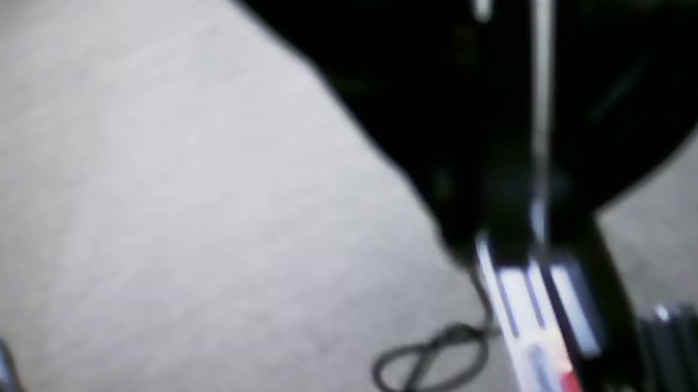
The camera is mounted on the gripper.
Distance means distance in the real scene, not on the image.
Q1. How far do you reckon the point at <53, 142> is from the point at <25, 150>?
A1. roughly 4.6 cm

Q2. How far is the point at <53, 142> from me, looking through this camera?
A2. roughly 113.6 cm

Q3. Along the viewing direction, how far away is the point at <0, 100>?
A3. roughly 122.6 cm

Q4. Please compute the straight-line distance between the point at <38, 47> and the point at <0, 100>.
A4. roughly 9.5 cm

